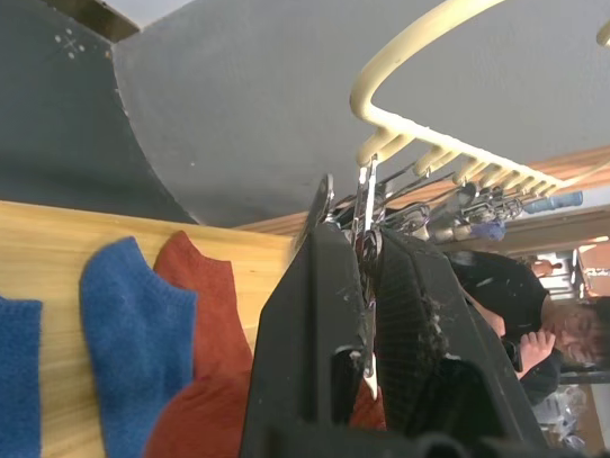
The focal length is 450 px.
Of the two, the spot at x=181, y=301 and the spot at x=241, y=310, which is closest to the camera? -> the spot at x=181, y=301
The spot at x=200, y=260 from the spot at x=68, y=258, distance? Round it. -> approx. 0.12 m
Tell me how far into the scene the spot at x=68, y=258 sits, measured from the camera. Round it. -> approx. 0.32 m
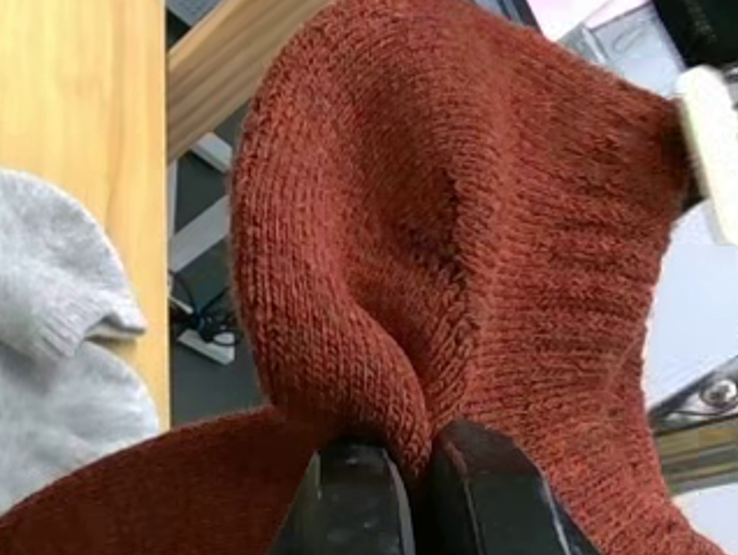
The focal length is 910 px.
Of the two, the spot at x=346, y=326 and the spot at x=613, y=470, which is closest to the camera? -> the spot at x=346, y=326
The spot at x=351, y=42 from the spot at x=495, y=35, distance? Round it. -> approx. 0.02 m
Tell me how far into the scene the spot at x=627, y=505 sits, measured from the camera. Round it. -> approx. 0.11 m
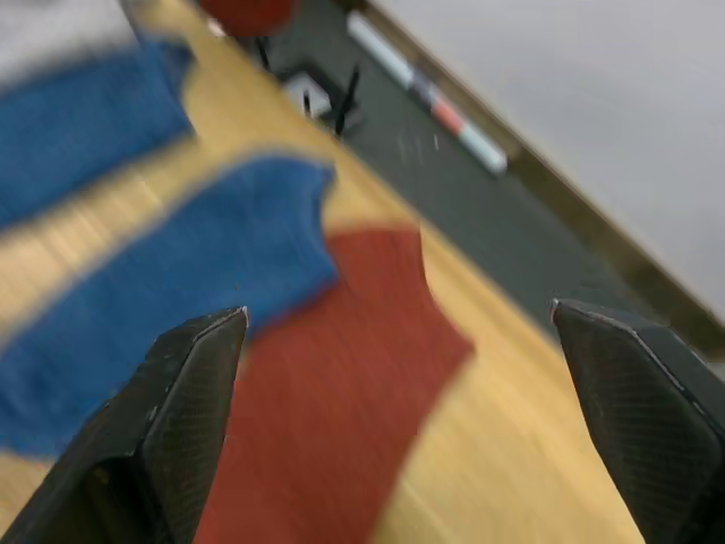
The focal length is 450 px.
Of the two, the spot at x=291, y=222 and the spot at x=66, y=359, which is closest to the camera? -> the spot at x=66, y=359
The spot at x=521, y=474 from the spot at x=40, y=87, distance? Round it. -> approx. 0.29 m
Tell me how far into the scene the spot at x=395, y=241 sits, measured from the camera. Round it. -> approx. 0.22 m
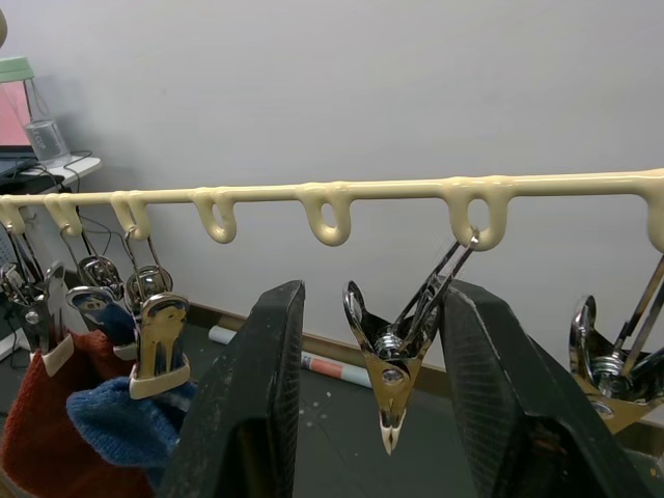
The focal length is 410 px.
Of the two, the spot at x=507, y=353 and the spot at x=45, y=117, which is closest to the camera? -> the spot at x=507, y=353
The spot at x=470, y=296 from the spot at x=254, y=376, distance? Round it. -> approx. 0.05 m
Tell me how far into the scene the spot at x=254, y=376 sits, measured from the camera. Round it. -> approx. 0.06 m
